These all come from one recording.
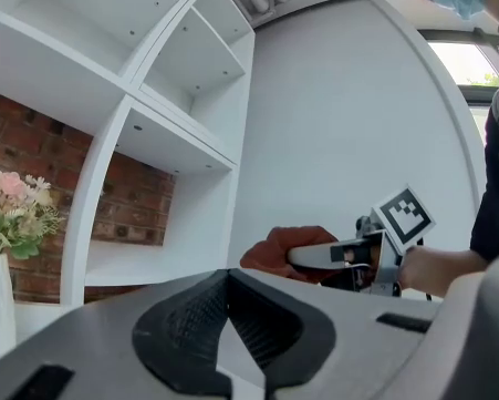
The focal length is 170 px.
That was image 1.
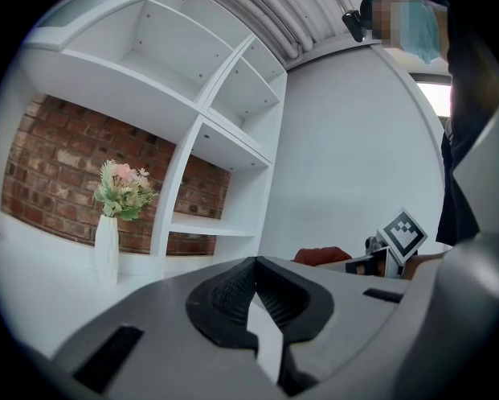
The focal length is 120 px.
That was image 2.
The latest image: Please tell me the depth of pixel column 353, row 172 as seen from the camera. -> Its depth is about 47.9 centimeters.
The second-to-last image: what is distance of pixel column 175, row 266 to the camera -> Close to 30.0 centimeters.
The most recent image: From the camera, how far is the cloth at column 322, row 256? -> 18.1 centimeters or so.
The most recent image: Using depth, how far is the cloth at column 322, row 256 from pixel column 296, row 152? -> I get 72.2 centimeters.
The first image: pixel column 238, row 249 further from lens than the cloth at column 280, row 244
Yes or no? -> yes
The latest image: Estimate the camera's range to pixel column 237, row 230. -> About 35.2 centimeters from the camera.
